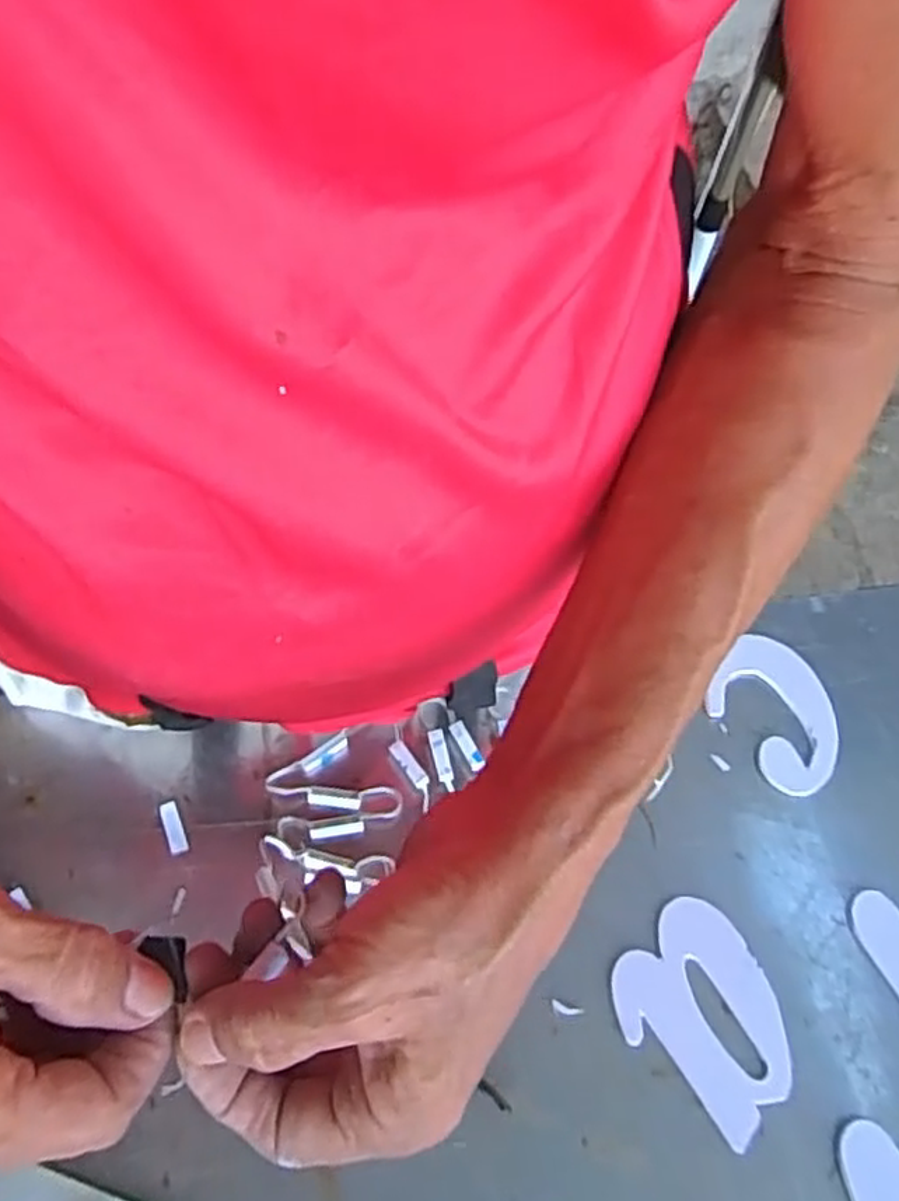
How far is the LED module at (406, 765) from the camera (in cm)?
46.2
